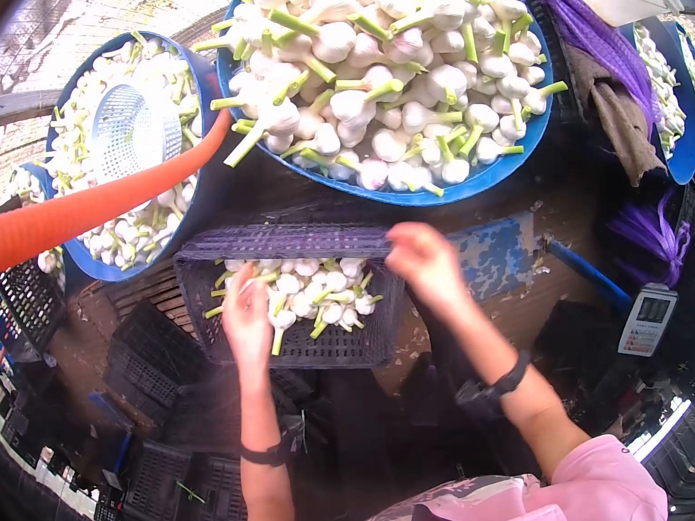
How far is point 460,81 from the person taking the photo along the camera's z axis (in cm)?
35.4

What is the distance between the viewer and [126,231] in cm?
50.7

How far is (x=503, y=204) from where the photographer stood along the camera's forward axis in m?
1.27

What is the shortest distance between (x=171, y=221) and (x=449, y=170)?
56.5cm

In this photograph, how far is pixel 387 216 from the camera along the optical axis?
76.0 cm

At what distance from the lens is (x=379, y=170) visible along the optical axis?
489 millimetres

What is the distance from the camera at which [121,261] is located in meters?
0.54

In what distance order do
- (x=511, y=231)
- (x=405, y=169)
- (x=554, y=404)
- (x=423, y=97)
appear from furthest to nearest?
(x=511, y=231) > (x=405, y=169) > (x=423, y=97) > (x=554, y=404)

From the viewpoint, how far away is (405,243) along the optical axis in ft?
1.18

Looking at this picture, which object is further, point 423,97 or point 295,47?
point 423,97

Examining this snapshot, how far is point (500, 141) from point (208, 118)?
539 millimetres

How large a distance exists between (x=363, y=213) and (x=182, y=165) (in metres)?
0.57

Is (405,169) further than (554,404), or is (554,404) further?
(405,169)

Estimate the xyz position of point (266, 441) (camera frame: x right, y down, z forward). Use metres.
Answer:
(-0.109, 0.235, 0.298)

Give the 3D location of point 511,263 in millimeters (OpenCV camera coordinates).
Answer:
(613, 9, 923)

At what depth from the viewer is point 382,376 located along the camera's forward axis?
1200 mm

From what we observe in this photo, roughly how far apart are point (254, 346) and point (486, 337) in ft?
0.91

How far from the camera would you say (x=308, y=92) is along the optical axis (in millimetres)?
401

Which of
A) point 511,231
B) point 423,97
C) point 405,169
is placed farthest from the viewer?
point 511,231

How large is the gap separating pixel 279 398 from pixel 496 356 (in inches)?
32.20

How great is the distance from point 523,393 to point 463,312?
0.485 ft

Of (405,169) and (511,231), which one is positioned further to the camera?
(511,231)

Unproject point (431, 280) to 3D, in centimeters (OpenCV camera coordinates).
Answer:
(10.0, 2.3, 32.4)
